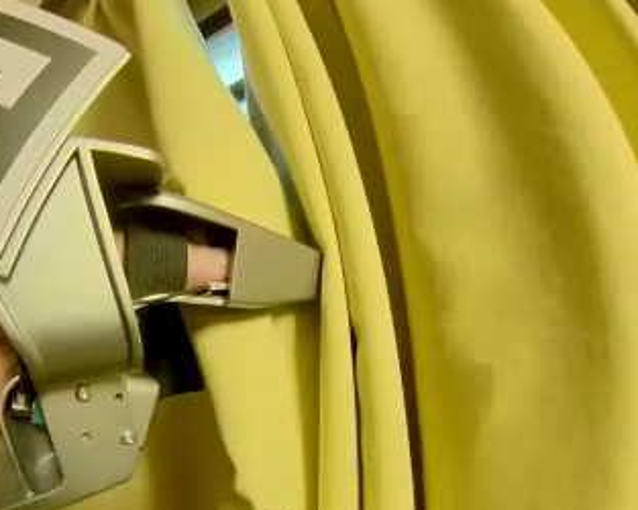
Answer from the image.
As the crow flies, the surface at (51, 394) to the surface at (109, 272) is 1.6 in.
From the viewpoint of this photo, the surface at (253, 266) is 4.5 in away.
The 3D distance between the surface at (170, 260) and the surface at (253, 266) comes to 1.2 in.
